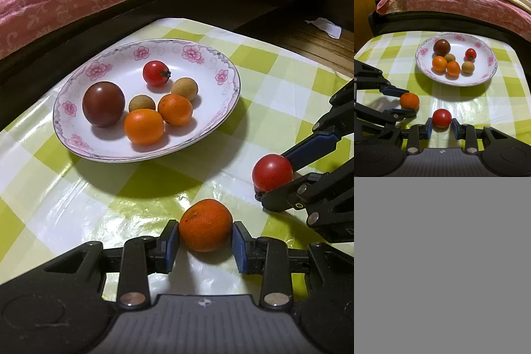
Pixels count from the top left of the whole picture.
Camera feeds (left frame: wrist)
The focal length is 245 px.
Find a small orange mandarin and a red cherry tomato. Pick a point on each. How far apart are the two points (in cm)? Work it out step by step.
Small orange mandarin: pixel (205, 226), depth ≈ 14.2 cm
Red cherry tomato: pixel (156, 73), depth ≈ 23.2 cm
Gap in the image plane ≈ 14.0 cm
Depth gap = 23.2 - 14.2 = 9.0 cm
Straight-line distance = √(gap in the image plane² + depth gap²) = √(14.0² + 9.0²) = 16.6 cm
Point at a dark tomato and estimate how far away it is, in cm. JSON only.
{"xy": [103, 103], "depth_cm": 19.1}
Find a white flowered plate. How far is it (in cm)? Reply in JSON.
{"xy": [229, 73], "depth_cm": 22.2}
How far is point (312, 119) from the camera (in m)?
0.23
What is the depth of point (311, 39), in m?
0.92
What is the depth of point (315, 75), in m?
0.27
